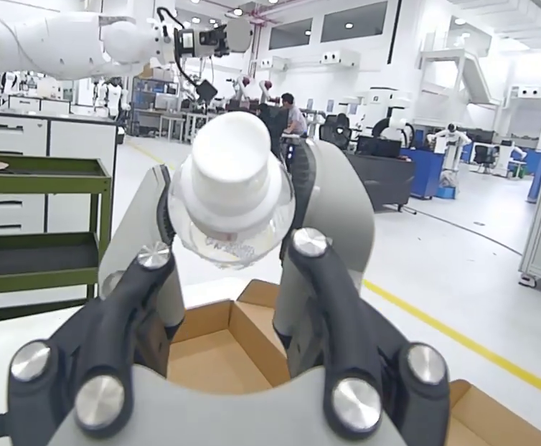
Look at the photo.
Of point (307, 4) and point (380, 238), the shallower in depth is point (380, 238).
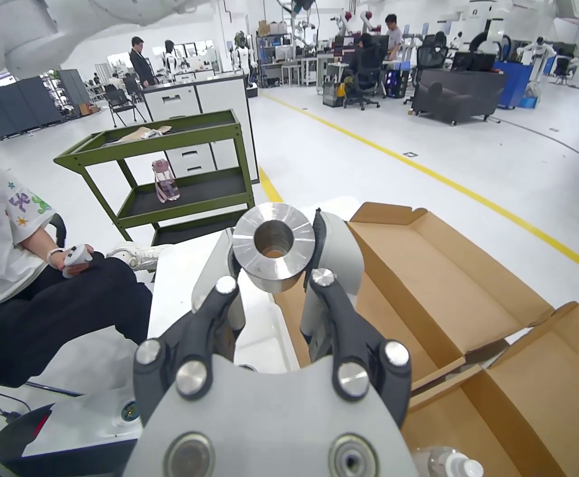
Of point (446, 33) and point (429, 299), the shallower in depth is point (429, 299).
